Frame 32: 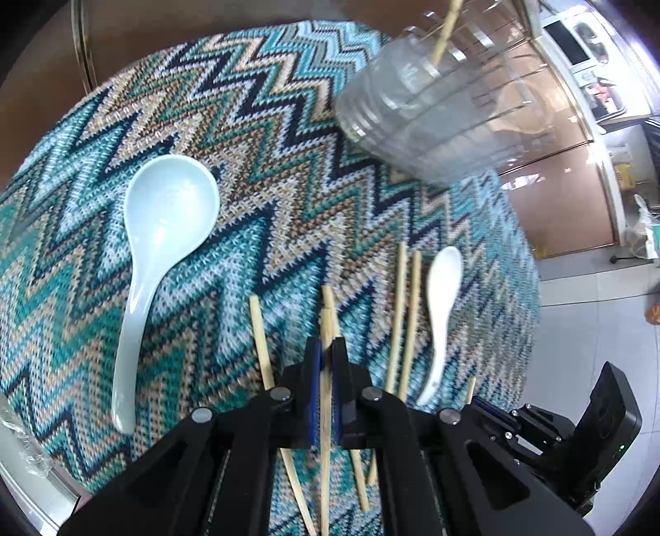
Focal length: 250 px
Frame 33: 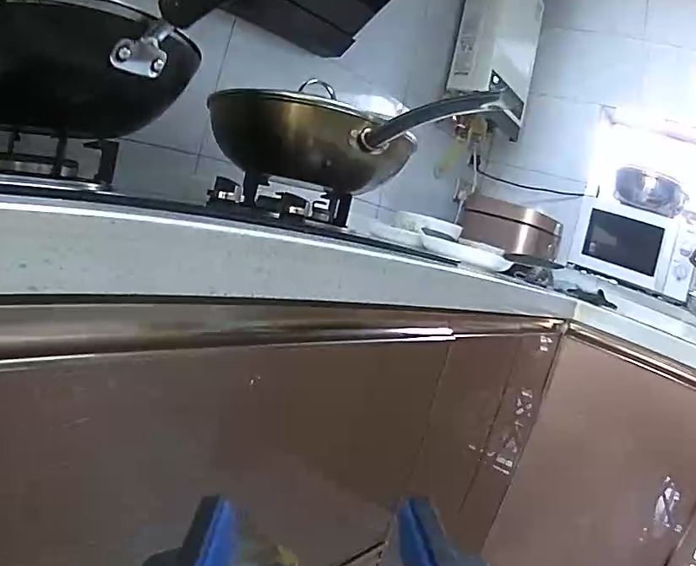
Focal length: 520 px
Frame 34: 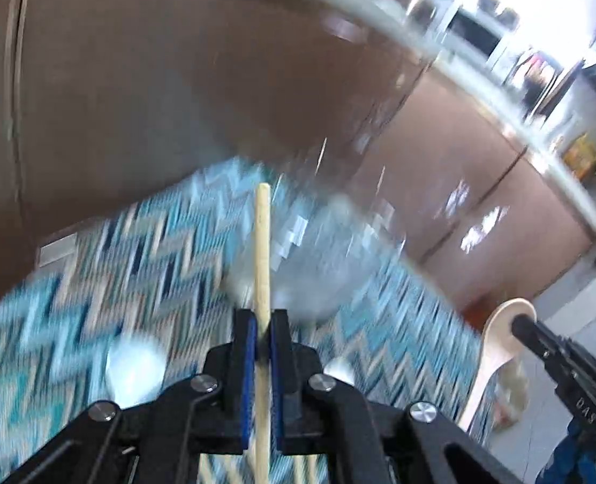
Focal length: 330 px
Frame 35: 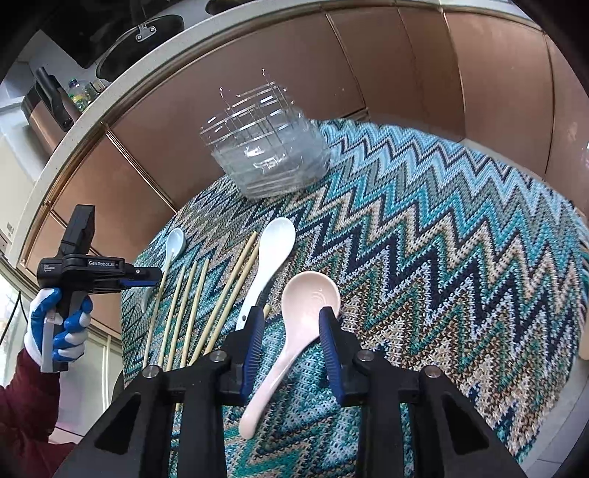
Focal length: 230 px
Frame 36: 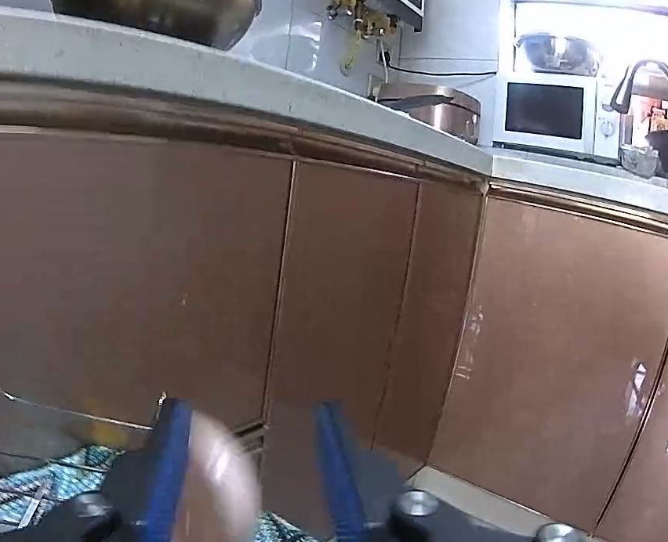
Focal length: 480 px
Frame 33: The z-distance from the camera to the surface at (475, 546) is 1.097 m.
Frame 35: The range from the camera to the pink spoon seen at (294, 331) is 0.172 m.
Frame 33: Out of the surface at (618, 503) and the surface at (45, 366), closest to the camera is the surface at (45, 366).
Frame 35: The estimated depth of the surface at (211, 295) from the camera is 0.248 m.
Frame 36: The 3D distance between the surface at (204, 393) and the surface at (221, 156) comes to 0.228 m.
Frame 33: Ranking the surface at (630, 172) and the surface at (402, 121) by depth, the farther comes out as the surface at (630, 172).
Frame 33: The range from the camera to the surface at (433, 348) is 0.594 m.
